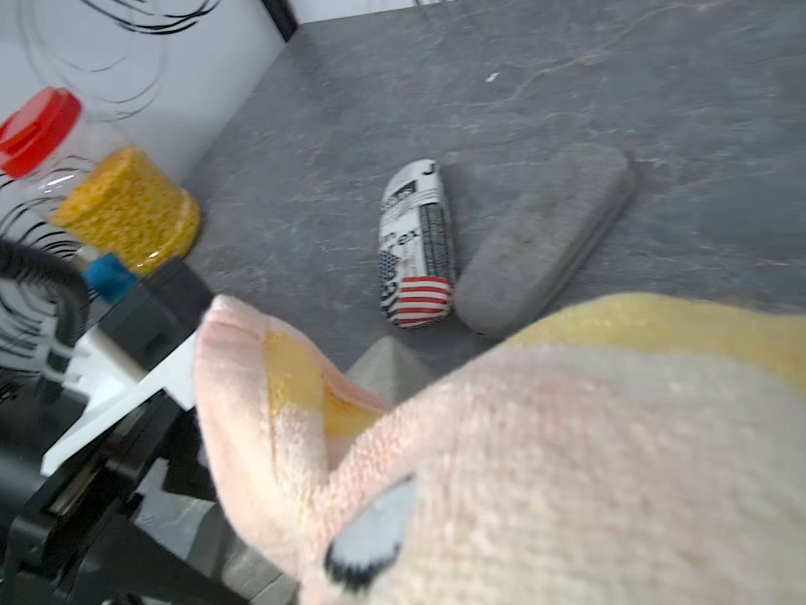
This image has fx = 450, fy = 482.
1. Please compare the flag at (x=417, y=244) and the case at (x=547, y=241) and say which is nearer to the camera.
The case
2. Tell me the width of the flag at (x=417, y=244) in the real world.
6.5 centimeters
